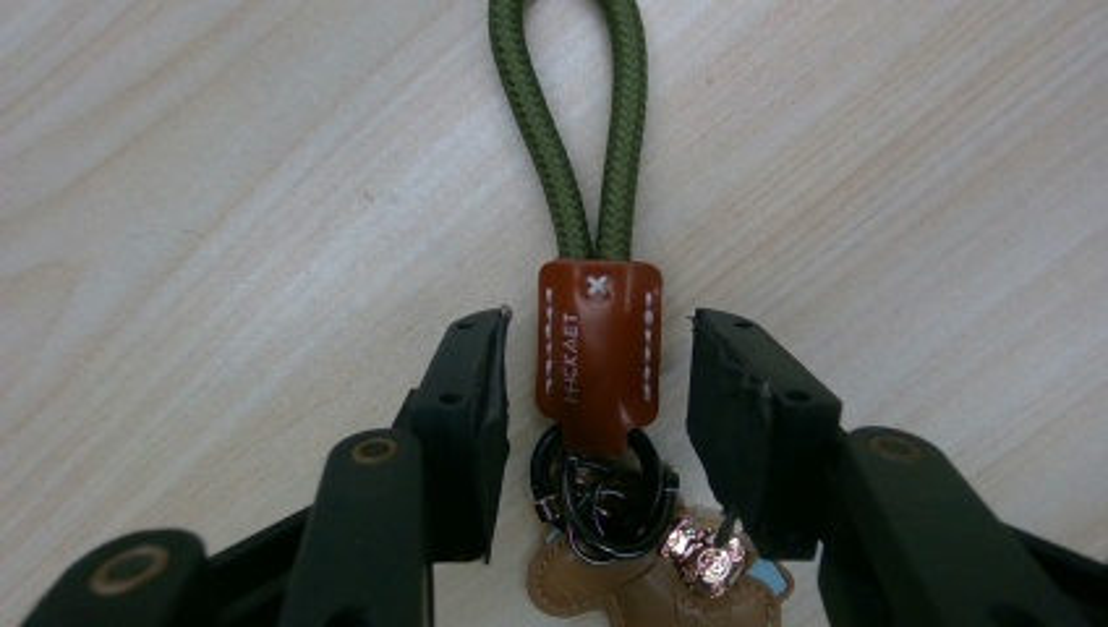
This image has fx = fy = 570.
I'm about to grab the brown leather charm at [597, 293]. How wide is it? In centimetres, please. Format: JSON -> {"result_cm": 2.4}
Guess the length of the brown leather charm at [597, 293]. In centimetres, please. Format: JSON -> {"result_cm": 3.9}
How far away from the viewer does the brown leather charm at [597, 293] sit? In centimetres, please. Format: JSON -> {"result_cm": 11.1}
